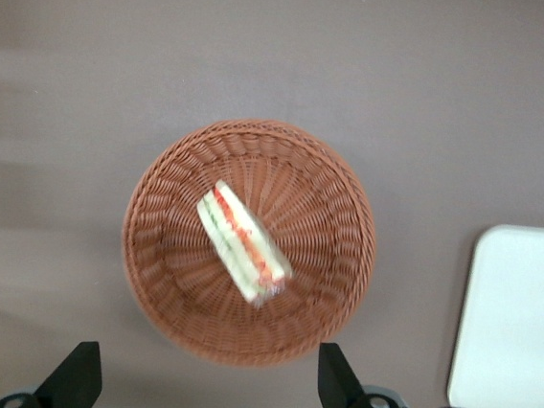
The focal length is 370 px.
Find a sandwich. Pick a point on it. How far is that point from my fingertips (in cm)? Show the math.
Where the fingertips would meet: at (212, 348), depth ≈ 16.3 cm
Sandwich: at (242, 243), depth ≈ 38.5 cm
Ahead = object depth - fingertip depth = 38.5 - 16.3 = 22.2 cm
Right of the fingertips ≈ 1.5 cm
Down from the fingertips ≈ -3.7 cm
Total distance = sqrt(ahead^2 + right^2 + down^2) = sqrt(22.2^2 + 1.5^2 + (-3.7)^2) = 22.6 cm
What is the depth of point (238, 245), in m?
0.387
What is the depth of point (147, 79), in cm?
45.8
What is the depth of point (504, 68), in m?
0.449
